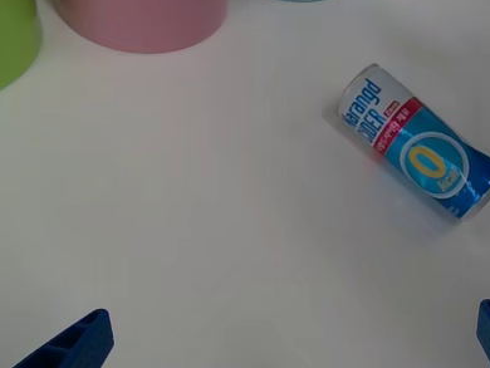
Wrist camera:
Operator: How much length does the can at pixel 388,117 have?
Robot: 0.130 m
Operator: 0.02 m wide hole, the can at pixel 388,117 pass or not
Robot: nope
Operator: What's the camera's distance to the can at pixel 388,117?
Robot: 0.358 m
